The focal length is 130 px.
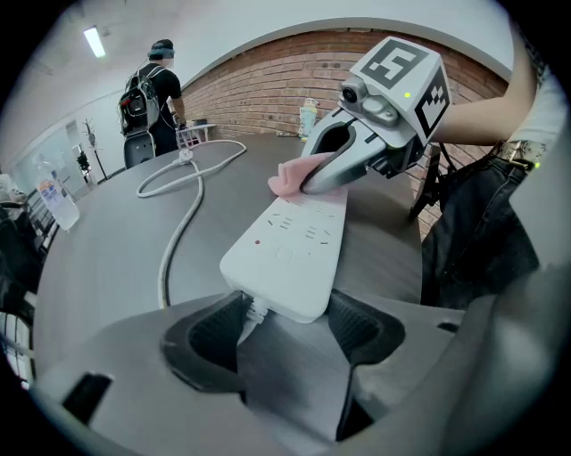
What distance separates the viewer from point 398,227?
0.619ft

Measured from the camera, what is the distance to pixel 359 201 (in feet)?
0.760

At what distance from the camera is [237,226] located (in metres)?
0.162

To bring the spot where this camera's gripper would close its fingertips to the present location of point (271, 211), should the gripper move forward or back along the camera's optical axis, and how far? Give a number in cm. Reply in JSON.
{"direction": "forward", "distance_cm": 3.2}

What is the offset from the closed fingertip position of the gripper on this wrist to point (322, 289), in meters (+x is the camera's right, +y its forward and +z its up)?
(0.017, -0.022, 0.009)

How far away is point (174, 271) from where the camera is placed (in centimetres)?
11.0

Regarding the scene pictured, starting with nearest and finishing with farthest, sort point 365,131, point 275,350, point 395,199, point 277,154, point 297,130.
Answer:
point 275,350 → point 365,131 → point 395,199 → point 277,154 → point 297,130

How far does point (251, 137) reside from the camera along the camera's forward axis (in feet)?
1.956

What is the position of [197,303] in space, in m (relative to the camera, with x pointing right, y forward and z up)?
(-0.050, 0.061, -0.043)

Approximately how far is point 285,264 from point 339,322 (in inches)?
2.14

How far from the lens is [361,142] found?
112 millimetres

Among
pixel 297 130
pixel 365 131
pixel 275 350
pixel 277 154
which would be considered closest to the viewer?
pixel 275 350

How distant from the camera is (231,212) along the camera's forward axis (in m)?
0.180

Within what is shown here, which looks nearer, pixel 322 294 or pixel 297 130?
pixel 322 294

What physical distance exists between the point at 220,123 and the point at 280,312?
75.71 inches

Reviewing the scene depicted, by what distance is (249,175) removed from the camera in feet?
0.874

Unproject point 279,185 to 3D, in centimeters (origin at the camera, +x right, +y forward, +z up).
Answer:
(-0.8, 14.8, 4.6)

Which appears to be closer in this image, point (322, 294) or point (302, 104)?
point (322, 294)

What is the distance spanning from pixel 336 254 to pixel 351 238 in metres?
0.066

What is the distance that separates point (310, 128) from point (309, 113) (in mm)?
82

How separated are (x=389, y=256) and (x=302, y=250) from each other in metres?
0.125

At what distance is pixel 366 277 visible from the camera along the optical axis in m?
0.126

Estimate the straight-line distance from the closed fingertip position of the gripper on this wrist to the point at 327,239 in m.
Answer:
0.052

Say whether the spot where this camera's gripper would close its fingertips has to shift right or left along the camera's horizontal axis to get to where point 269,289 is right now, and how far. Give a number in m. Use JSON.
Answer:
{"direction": "left", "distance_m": 0.020}

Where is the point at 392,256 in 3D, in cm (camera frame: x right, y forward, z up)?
(13.5, 14.6, -4.0)

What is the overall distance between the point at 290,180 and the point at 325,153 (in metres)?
0.057

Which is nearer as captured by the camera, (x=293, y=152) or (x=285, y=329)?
(x=285, y=329)
